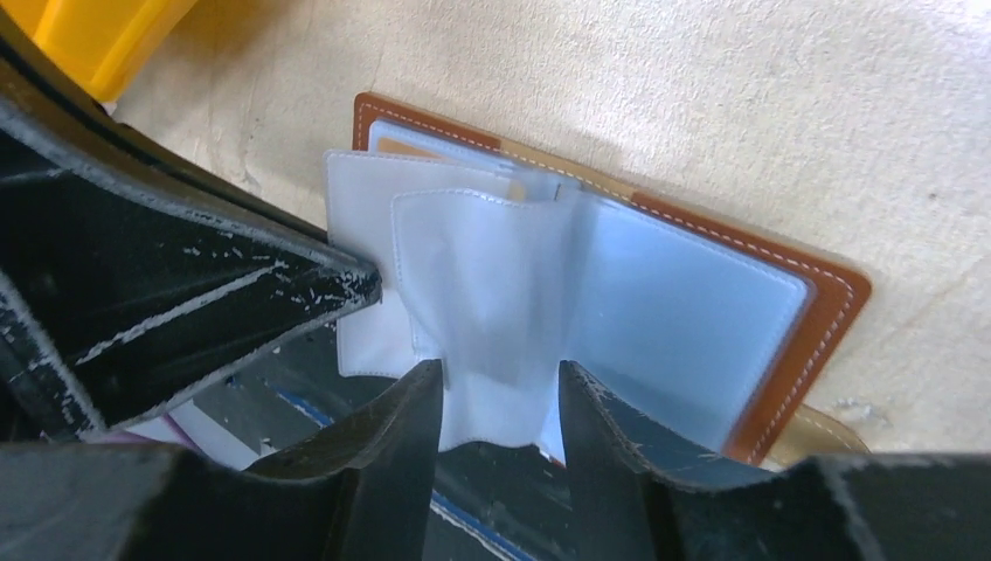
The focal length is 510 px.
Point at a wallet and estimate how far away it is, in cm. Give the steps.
Pixel: (704, 310)
Edges: (330, 227), (840, 339)
Span in the image = √((840 − 330)² + (339 − 227)²) = 522 px
Physical span ≈ 14.1 cm
Depth = focal length × physical span ÷ span in the image = 510 × 14.1 ÷ 522 = 13.8 cm
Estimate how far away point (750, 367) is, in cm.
12.9
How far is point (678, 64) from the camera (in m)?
0.12
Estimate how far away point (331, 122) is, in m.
0.18
